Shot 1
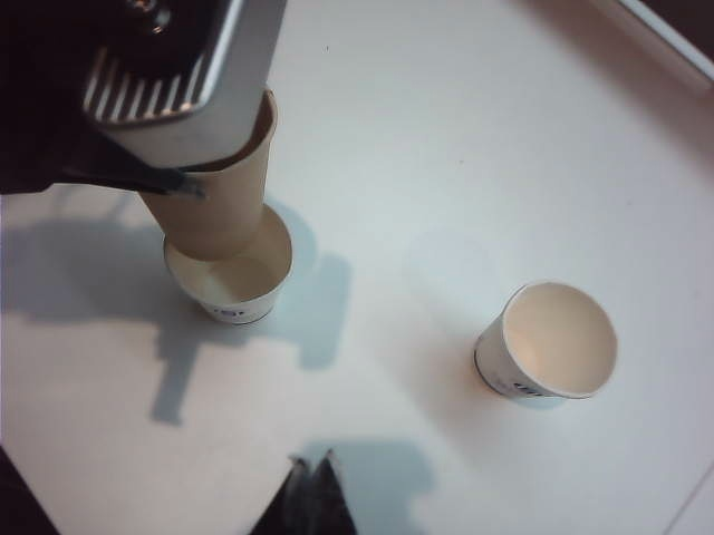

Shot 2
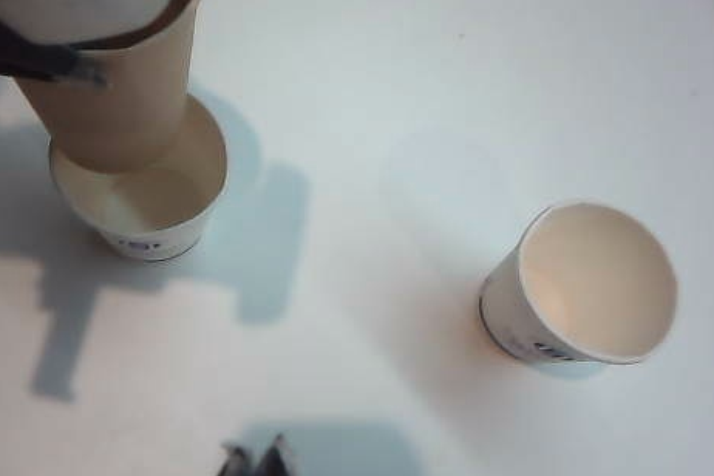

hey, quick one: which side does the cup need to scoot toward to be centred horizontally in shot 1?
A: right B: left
B: left
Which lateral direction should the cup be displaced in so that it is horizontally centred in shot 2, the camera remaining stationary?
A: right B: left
B: left
